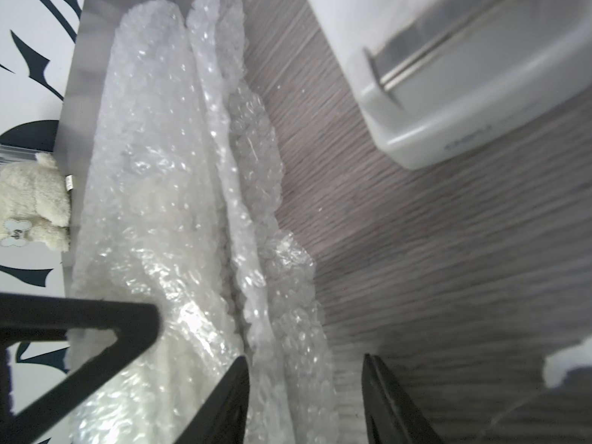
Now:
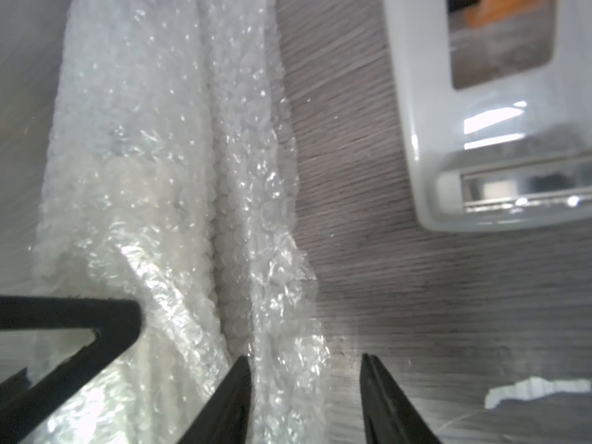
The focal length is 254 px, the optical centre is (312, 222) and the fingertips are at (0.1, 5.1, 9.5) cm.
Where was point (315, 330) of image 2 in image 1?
[316, 317]
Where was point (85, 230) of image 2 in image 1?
[105, 239]
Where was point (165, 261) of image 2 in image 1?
[174, 260]
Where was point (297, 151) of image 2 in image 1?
[277, 139]
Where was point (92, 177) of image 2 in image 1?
[109, 192]
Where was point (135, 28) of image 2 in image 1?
[139, 65]
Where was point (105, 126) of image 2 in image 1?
[118, 148]
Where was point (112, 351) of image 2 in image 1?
[131, 351]
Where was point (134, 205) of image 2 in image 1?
[144, 211]
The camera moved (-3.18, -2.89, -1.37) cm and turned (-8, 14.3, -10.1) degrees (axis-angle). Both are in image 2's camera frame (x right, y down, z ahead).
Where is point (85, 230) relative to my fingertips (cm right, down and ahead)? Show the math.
Same point in image 1: (105, 239)
Lens distortion: small
Without the rotation = (105, 239) rotated by (8, -14.3, 10.1) degrees = (-31, 148)
Parallax in x = -31 - 85 = -116 px
Pixels from centre = -31 - 312 = -343 px
Depth = (focal length × move right - pixels from centre × move ahead) / parallax = (254 × (-3.18) - (-343) × (-1.37)) / (-116) = (-807.72 - 469.91) / (-116) = -1277.63 / (-116) = 11.0 cm
Right of the camera = (x - centre x) × depth / focal length = (85 - 312) × 11.0 / 254 = -9.8 cm
Down from the camera = (y - centre y) × depth / focal length = (230 - 222) × 11.0 / 254 = 0.3 cm
Offset = (right, down, depth) - fingertips = (-9.8, 0.3, 11.0) - (0.1, 5.1, 9.5) = (-9.9, -4.8, 1.5) cm
Between the fingers? no
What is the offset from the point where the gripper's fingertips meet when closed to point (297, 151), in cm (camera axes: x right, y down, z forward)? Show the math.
Same point in image 1: (277, 139)
Lens distortion: small
Without the rotation = (277, 139) rotated by (8, -14.3, 10.1) degrees = (225, 79)
Parallax in x = 225 - 297 = -72 px
Pixels from centre = 225 - 312 = -87 px
Depth = (focal length × move right - pixels from centre × move ahead) / parallax = (254 × (-3.18) - (-87) × (-1.37)) / (-72) = (-807.72 - 119.19) / (-72) = -926.91 / (-72) = 12.9 cm
Right of the camera ≈ -0.8 cm
Down from the camera ≈ -3.4 cm
Offset = (right, down, depth) - fingertips = (-0.8, -3.4, 12.9) - (0.1, 5.1, 9.5) = (-0.9, -8.5, 3.4) cm
Between the fingers? no
